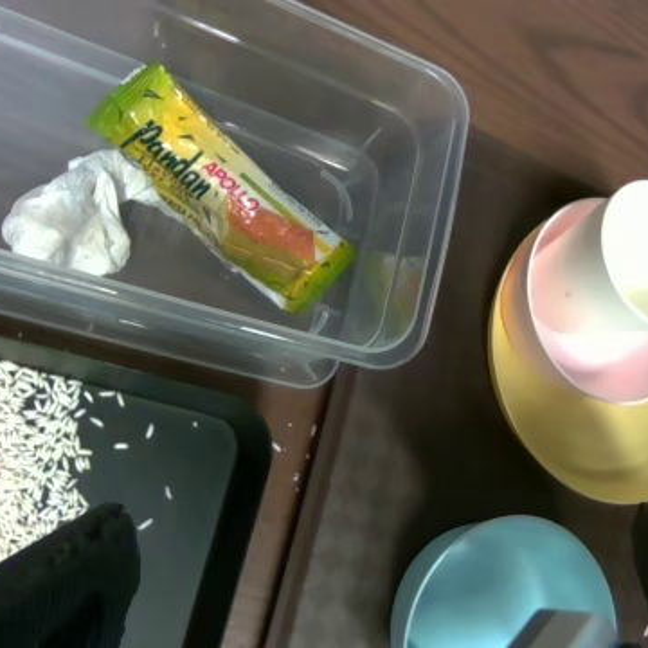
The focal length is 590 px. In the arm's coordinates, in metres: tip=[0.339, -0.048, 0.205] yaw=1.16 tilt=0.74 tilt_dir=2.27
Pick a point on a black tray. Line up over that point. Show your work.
Black tray: at (204, 458)
Where the gripper would land: (216, 468)
Gap right in the picture ≈ -0.006 m
Gap up in the picture ≈ 0.004 m
Picture right, in the arm's axes = (cos(yaw), sin(yaw)) = (cos(1.16), sin(1.16)) = (0.399, 0.917)
Picture up, in the arm's axes = (-sin(yaw), cos(yaw)) = (-0.917, 0.399)
Move = gap right × picture right + gap up × picture up = -0.006 × (0.399, 0.917) + 0.004 × (-0.917, 0.399) = (-0.006, -0.004) m
New position = tip + move = (0.339, -0.048) + (-0.006, -0.004) = (0.333, -0.052) m
Distance to move = √((-0.006)² + (-0.004)²) = 0.007 m
Lined up to begin with (within 0.02 m)? 0.007 < 0.02, so yes
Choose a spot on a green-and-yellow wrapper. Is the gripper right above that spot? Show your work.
Green-and-yellow wrapper: at (260, 231)
Where the gripper would land: (216, 468)
Gap right in the picture ≈ 0.012 m
Gap up in the picture ≈ 0.118 m
Picture right, in the arm's axes = (cos(yaw), sin(yaw)) = (cos(1.16), sin(1.16)) = (0.399, 0.917)
Picture up, in the arm's axes = (-sin(yaw), cos(yaw)) = (-0.917, 0.399)
Move = gap right × picture right + gap up × picture up = 0.012 × (0.399, 0.917) + 0.118 × (-0.917, 0.399) = (-0.103, 0.058) m
New position = tip + move = (0.339, -0.048) + (-0.103, 0.058) = (0.236, 0.010) m
Distance to move = √((-0.103)² + 0.058²) = 0.118 m
Lined up (within 0.02 m)? 0.118 ≥ 0.02, so no
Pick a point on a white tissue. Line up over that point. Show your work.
White tissue: at (63, 231)
Where the gripper would land: (216, 468)
Gap right in the picture ≈ -0.074 m
Gap up in the picture ≈ 0.100 m
Picture right, in the arm's axes = (cos(yaw), sin(yaw)) = (cos(1.16), sin(1.16)) = (0.399, 0.917)
Picture up, in the arm's axes = (-sin(yaw), cos(yaw)) = (-0.917, 0.399)
Move = gap right × picture right + gap up × picture up = -0.074 × (0.399, 0.917) + 0.100 × (-0.917, 0.399) = (-0.121, -0.028) m
New position = tip + move = (0.339, -0.048) + (-0.121, -0.028) = (0.218, -0.076) m
Distance to move = √((-0.121)² + (-0.028)²) = 0.124 m
Lined up to begin with (within 0.02 m)? 0.124 ≥ 0.02, so no
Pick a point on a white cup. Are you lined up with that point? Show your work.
White cup: at (627, 269)
Where the gripper would land: (216, 468)
Gap right in the picture ≈ 0.184 m
Gap up in the picture ≈ 0.100 m
Picture right, in the arm's axes = (cos(yaw), sin(yaw)) = (cos(1.16), sin(1.16)) = (0.399, 0.917)
Picture up, in the arm's axes = (-sin(yaw), cos(yaw)) = (-0.917, 0.399)
Move = gap right × picture right + gap up × picture up = 0.184 × (0.399, 0.917) + 0.100 × (-0.917, 0.399) = (-0.018, 0.209) m
New position = tip + move = (0.339, -0.048) + (-0.018, 0.209) = (0.321, 0.161) m
Distance to move = √((-0.018)² + 0.209²) = 0.210 m
Lined up (within 0.02 m)? 0.210 ≥ 0.02, so no
